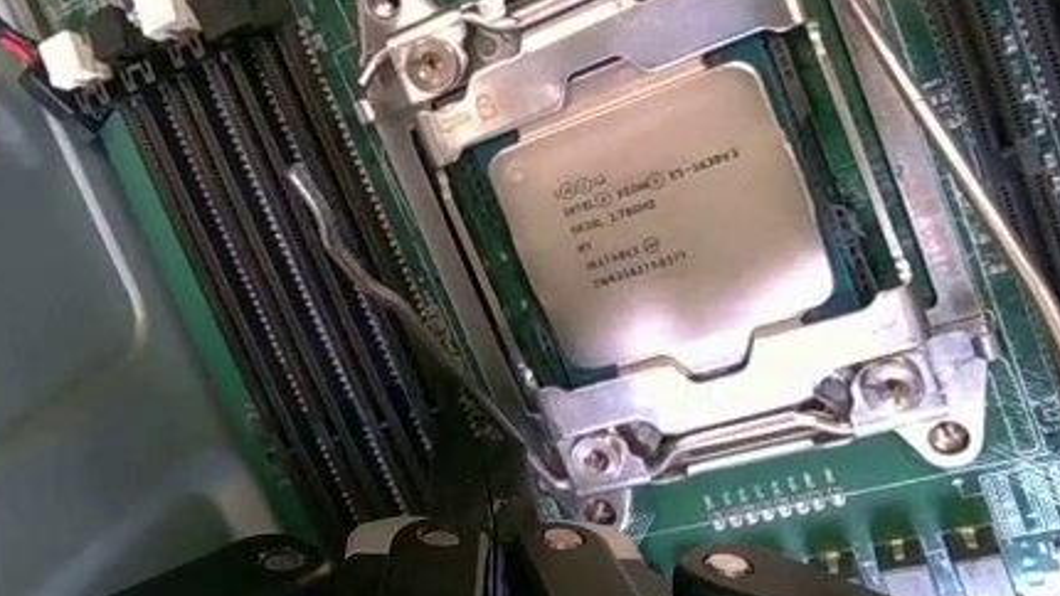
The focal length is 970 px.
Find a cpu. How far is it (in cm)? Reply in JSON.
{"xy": [671, 222], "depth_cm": 14.6}
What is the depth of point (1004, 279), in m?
0.14
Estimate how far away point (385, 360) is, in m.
0.17
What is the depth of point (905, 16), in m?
0.13
